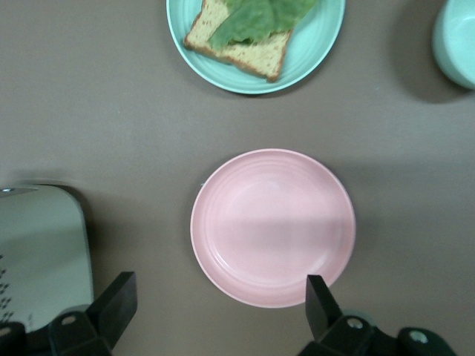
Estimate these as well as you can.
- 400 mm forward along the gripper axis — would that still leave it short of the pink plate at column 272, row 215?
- No.
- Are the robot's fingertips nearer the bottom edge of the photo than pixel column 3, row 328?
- No.
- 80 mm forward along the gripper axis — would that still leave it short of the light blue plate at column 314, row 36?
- Yes.
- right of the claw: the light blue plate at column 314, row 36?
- Yes.
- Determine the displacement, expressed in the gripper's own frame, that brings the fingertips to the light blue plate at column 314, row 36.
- Right by 98 mm, up by 217 mm and forward by 192 mm.
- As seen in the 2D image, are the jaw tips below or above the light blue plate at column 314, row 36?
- Below.
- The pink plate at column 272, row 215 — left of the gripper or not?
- No.
